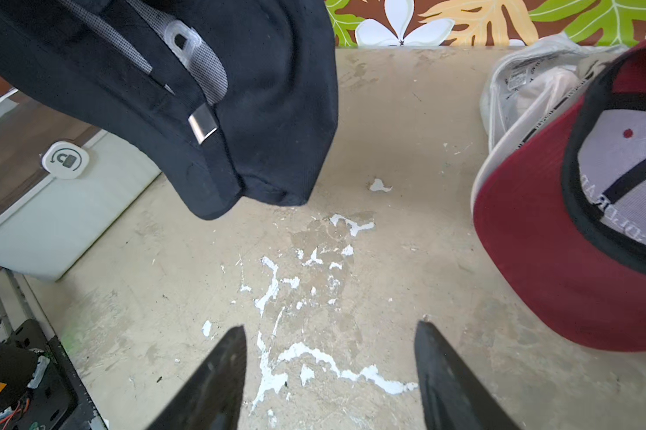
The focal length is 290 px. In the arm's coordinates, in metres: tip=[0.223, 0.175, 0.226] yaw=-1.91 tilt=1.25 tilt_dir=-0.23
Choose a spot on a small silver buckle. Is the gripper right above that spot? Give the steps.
Small silver buckle: at (204, 124)
Going straight down, the gripper lands at: (409, 428)
Error right in the image ≈ -0.078 m
Error up in the image ≈ 0.120 m
Image right, in the arm's axes = (cos(yaw), sin(yaw)) = (cos(-1.91), sin(-1.91)) = (-0.333, -0.943)
Image up, in the arm's axes = (-sin(yaw), cos(yaw)) = (0.943, -0.333)
Move = error right × image right + error up × image up = -0.078 × (-0.333, -0.943) + 0.120 × (0.943, -0.333) = (0.139, 0.034) m
New position = tip + move = (0.223, 0.175) + (0.139, 0.034) = (0.362, 0.209) m
Length of the move = √(0.139² + 0.034²) = 0.143 m
Lined up (within 0.02 m)? 0.143 ≥ 0.02, so no
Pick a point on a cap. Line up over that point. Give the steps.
Cap: at (611, 213)
Going straight down, the gripper lands at: (409, 428)
Error right in the image ≈ 0.212 m
Error up in the image ≈ 0.137 m
Image right, in the arm's axes = (cos(yaw), sin(yaw)) = (cos(-1.91), sin(-1.91)) = (-0.333, -0.943)
Image up, in the arm's axes = (-sin(yaw), cos(yaw)) = (0.943, -0.333)
Move = error right × image right + error up × image up = 0.212 × (-0.333, -0.943) + 0.137 × (0.943, -0.333) = (0.059, -0.246) m
New position = tip + move = (0.223, 0.175) + (0.059, -0.246) = (0.282, -0.071) m
Length of the move = √(0.059² + (-0.246)²) = 0.253 m
Lined up before the move (within 0.02 m)? 0.253 ≥ 0.02, so no
